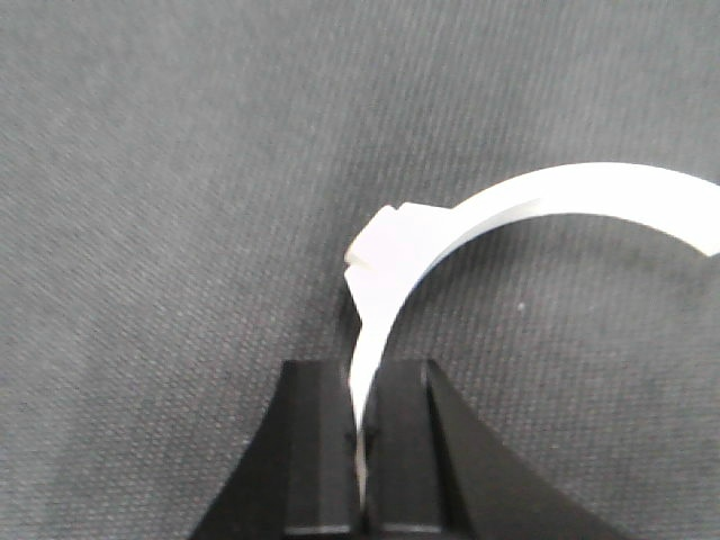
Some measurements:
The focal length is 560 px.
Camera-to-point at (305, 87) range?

15.6 centimeters.

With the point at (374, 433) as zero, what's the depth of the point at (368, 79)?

6.5 centimeters.

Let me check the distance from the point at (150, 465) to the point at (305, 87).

10.7 centimeters.

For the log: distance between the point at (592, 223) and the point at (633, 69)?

4.6 centimeters.

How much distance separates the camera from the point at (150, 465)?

13.7 centimeters.

